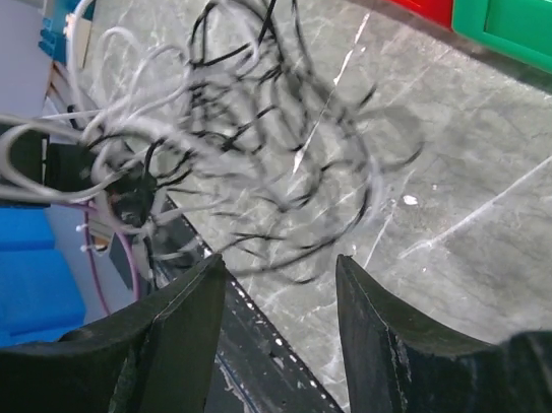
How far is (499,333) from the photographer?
181 mm

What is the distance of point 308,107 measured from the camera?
0.270m

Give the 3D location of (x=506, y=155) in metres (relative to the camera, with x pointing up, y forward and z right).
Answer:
(0.024, 0.181, 0.108)

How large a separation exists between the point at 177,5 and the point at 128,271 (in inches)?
11.06

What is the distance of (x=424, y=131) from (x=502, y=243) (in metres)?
0.070

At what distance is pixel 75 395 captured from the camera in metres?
0.053

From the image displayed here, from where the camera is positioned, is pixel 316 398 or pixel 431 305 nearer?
pixel 431 305

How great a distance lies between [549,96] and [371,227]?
0.357 ft

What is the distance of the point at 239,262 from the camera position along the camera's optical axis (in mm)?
319

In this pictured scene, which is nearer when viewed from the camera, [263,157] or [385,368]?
[385,368]

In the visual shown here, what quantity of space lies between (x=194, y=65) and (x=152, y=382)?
34.0 centimetres

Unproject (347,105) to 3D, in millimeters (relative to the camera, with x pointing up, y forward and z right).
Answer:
(63, 247, 44)

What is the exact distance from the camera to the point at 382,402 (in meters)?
0.070

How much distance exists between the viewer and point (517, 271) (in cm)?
17.7

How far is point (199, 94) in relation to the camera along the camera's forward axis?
36.4 cm

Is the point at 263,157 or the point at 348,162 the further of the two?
the point at 263,157

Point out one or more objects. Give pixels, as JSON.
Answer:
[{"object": "cables", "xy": [251, 135]}]

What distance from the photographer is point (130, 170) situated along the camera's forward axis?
44.5cm
